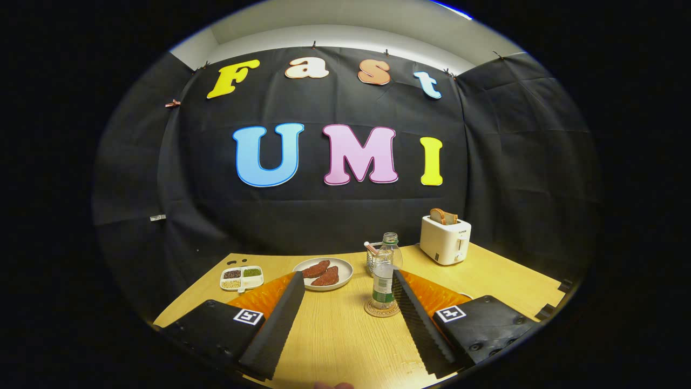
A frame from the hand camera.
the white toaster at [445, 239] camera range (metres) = 0.517
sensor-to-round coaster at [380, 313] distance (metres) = 0.321
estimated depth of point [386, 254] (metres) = 0.321
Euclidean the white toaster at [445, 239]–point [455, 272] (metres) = 0.138
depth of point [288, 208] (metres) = 0.679
